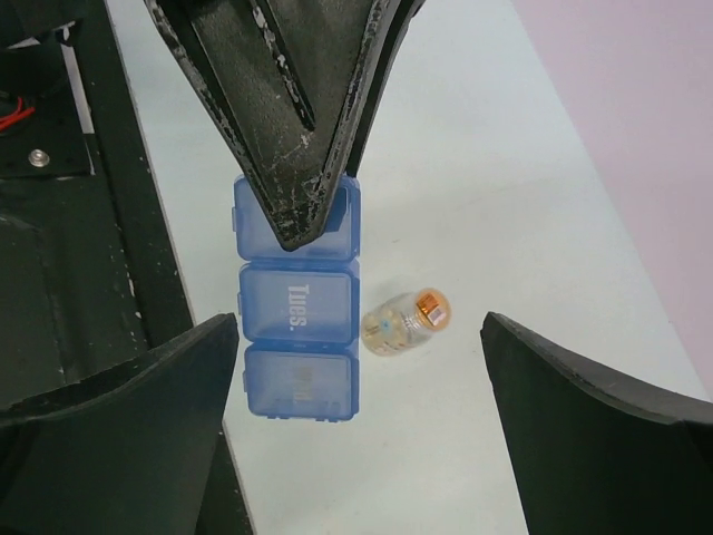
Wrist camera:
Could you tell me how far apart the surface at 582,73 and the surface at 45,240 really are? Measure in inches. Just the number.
31.6
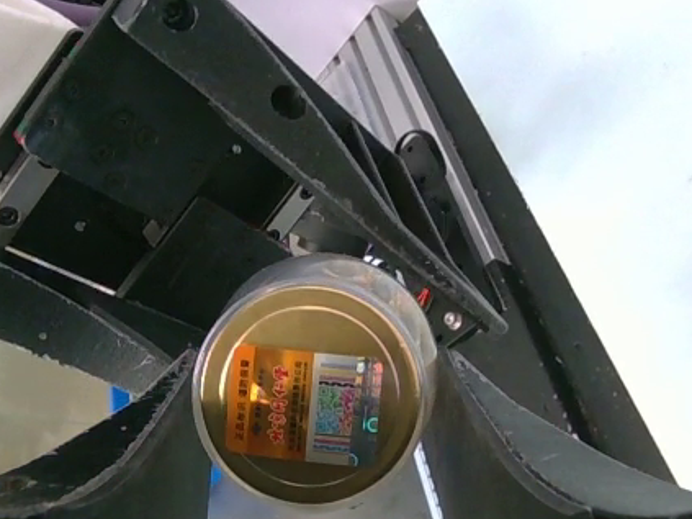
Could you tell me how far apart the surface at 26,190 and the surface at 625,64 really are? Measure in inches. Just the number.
16.1
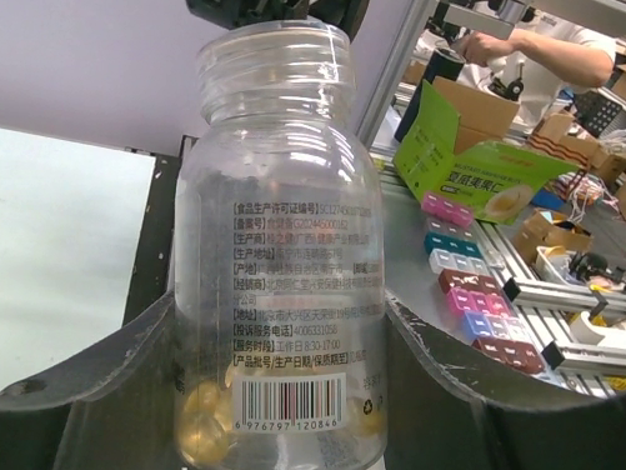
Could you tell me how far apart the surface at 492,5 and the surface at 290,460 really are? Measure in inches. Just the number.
39.9
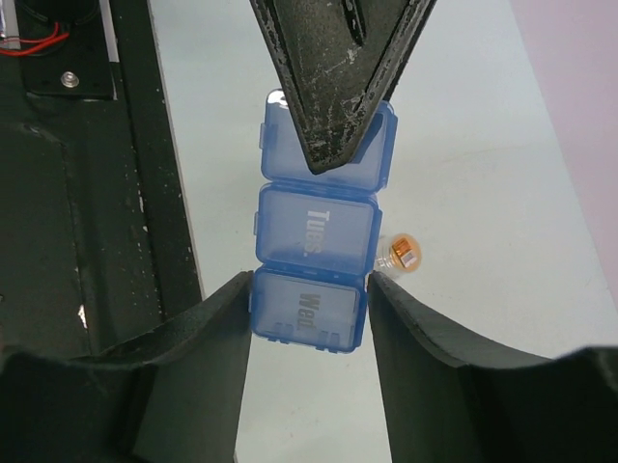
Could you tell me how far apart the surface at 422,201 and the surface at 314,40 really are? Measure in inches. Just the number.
17.5
